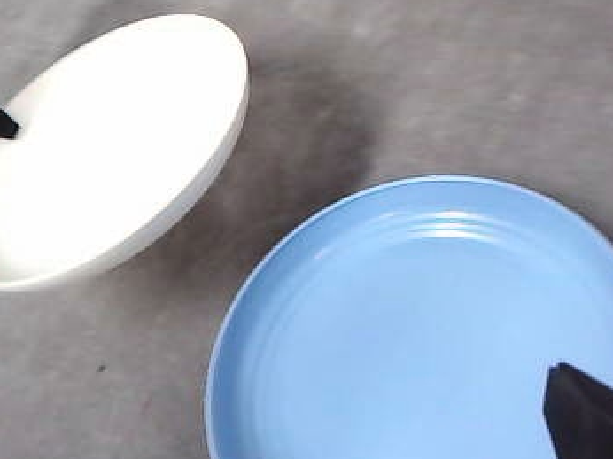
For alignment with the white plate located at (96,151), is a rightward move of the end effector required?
No

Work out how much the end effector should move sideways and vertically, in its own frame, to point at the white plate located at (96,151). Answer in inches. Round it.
You'd move 4 inches left and 3 inches down.

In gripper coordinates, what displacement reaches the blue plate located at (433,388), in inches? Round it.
Move the gripper 3 inches right, 5 inches down and 8 inches forward.

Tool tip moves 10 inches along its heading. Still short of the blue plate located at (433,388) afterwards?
No

